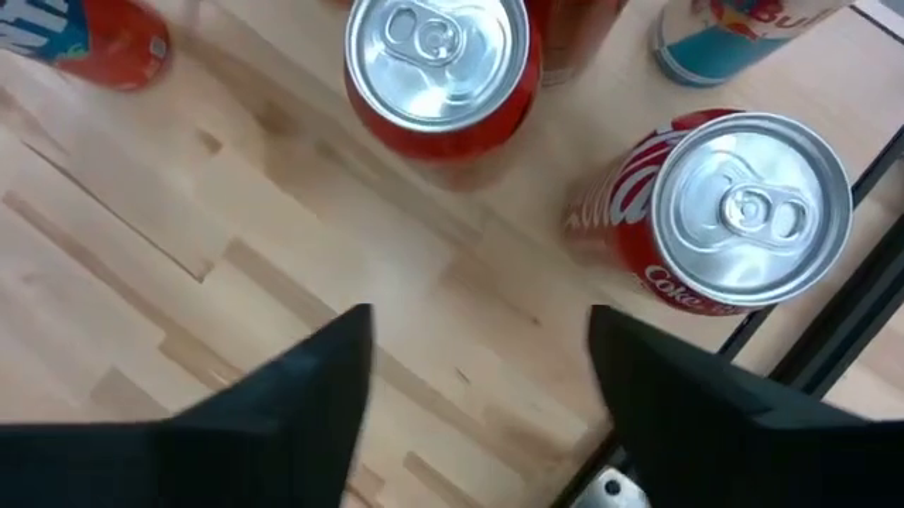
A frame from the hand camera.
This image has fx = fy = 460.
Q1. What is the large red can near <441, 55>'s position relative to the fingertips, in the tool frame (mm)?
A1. The large red can near <441, 55> is 13 mm left, 62 mm up and 49 mm forward.

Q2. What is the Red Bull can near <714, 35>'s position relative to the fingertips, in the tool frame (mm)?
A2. The Red Bull can near <714, 35> is 101 mm right, 73 mm up and 117 mm forward.

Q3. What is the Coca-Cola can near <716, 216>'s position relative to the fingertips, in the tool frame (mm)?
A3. The Coca-Cola can near <716, 216> is 63 mm right, 20 mm up and 26 mm forward.

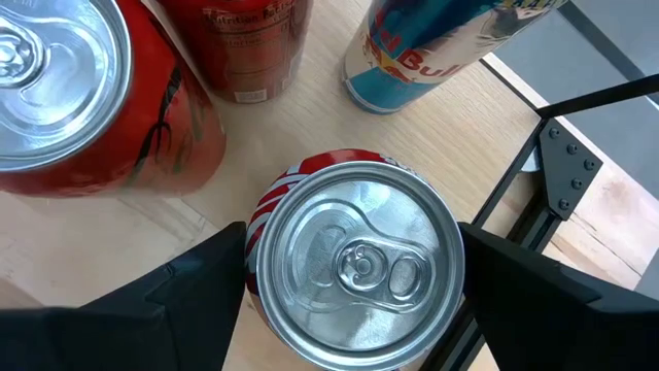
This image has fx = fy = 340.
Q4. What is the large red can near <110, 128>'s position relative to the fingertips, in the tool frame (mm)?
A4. The large red can near <110, 128> is 63 mm left, 40 mm up and 16 mm back.

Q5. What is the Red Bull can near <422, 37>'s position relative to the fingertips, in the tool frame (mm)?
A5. The Red Bull can near <422, 37> is 24 mm right, 62 mm up and 35 mm forward.

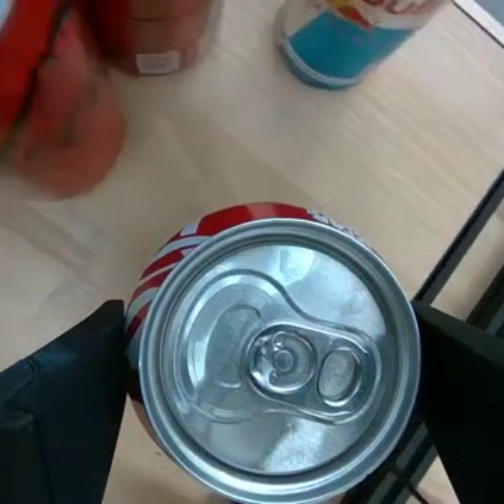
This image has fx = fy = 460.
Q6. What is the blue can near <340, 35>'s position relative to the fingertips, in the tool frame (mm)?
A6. The blue can near <340, 35> is 28 mm right, 70 mm up and 88 mm forward.

